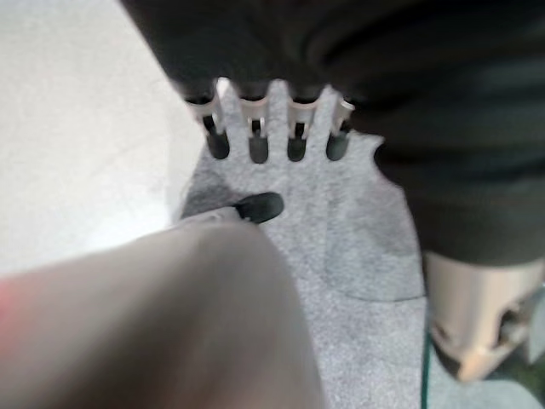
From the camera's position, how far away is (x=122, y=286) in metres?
0.14

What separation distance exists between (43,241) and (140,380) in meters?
0.73

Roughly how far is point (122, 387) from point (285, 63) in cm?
12.2

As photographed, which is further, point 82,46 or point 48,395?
point 82,46

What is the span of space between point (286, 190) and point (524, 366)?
0.56m

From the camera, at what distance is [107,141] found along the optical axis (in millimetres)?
626

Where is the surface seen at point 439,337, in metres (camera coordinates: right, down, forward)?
(0.040, 0.030, 0.067)

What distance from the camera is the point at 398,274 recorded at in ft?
2.21

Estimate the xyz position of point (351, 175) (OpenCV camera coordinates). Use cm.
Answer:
(17.6, -10.9, 65.7)

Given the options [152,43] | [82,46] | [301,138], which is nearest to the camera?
[152,43]

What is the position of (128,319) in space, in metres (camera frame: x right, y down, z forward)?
(-0.069, 0.046, 0.121)

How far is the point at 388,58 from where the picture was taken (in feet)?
0.14

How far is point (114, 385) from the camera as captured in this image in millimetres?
99

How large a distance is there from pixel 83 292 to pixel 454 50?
0.16m

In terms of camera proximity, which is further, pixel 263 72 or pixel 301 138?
pixel 301 138

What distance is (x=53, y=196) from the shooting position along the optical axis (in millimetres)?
627

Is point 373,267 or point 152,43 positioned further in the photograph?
point 373,267

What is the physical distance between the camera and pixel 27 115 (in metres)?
0.62

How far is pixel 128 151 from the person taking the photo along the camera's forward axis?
2.066ft

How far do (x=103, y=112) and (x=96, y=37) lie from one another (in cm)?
17.4

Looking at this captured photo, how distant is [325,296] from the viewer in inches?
26.04

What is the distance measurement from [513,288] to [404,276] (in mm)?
693

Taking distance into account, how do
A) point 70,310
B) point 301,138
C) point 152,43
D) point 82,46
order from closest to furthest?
1. point 152,43
2. point 70,310
3. point 301,138
4. point 82,46
